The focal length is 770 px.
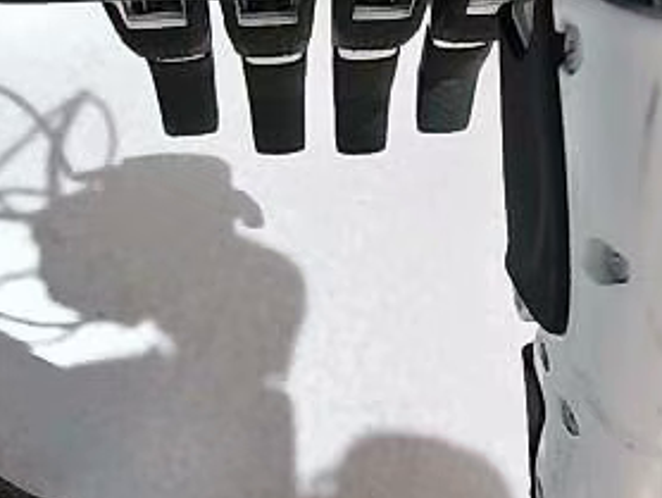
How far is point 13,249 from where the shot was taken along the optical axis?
0.50 m

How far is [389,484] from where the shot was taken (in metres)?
0.56

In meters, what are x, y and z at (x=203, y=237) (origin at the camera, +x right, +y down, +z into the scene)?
(-0.091, -0.009, 0.539)

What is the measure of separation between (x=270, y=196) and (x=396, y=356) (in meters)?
0.15

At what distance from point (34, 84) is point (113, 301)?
157 mm

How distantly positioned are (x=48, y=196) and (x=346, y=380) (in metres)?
0.24

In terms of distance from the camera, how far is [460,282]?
1.978 ft

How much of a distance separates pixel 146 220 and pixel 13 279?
93mm

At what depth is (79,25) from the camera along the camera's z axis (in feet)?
1.73

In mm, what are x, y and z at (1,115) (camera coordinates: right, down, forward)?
(-221, -89, 503)

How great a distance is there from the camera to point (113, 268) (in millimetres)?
516

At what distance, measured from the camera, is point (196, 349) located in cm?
52.9

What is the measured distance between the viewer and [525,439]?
0.60 m

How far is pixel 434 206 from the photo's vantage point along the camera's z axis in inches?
23.77

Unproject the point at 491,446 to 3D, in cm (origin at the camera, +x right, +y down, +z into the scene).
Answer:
(12.0, 14.8, 59.5)

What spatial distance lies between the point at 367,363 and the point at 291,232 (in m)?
0.11

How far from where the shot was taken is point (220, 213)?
54.5 cm

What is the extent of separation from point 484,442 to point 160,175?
0.31m
